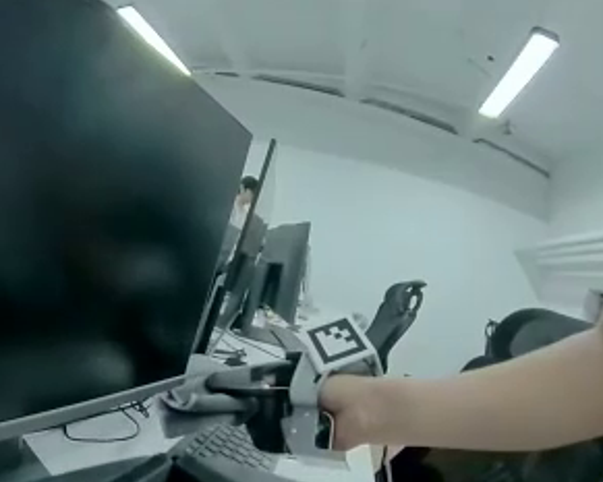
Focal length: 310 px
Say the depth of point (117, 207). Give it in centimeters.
about 21.1 centimeters
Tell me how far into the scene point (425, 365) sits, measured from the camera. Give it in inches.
about 153.6 inches
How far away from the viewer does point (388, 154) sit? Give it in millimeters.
about 4241 millimeters
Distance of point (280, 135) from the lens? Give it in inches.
about 168.4 inches
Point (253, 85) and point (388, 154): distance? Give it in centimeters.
about 200.7 centimeters
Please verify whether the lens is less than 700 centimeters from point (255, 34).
yes
